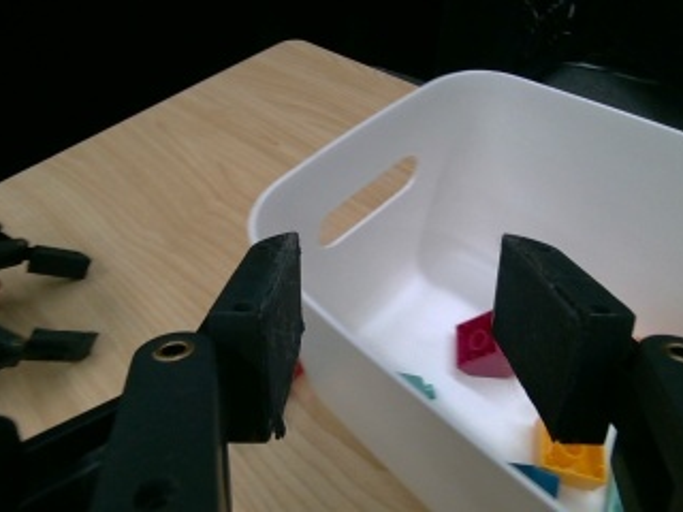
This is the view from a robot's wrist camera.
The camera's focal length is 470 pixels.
> Work out whether the yellow brick seen at 575,455 or the dark red brick seen at 479,348 is the more distant one.
The dark red brick.
> What's the camera depth reading for point 609,67?
Approximately 170.5 cm.
> Is point 592,135 nearer to the camera than point 677,39, or the other way round?
Point 592,135.
> What's the range from the camera to point 652,214?
Approximately 23.8 cm.
> Which one is less deep in the scene, point 673,65 or point 624,158?
Point 624,158.
> Depth of point 528,90 from the viewer?
Approximately 25.0 cm.
